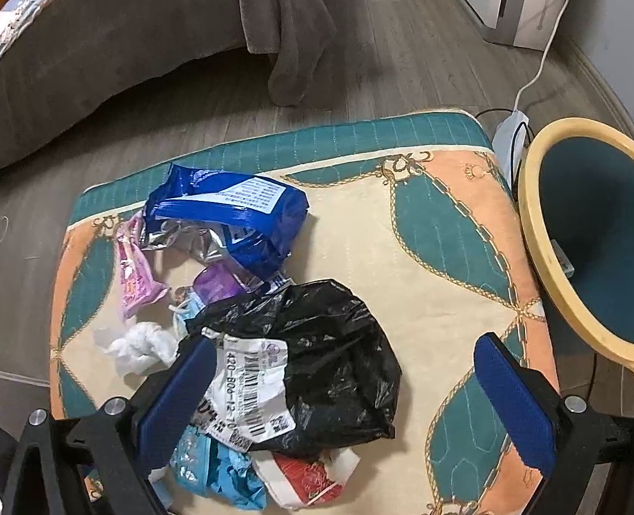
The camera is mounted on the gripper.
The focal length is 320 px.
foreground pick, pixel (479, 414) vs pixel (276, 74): pixel (479, 414)
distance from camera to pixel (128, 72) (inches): 23.7
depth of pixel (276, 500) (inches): 7.2
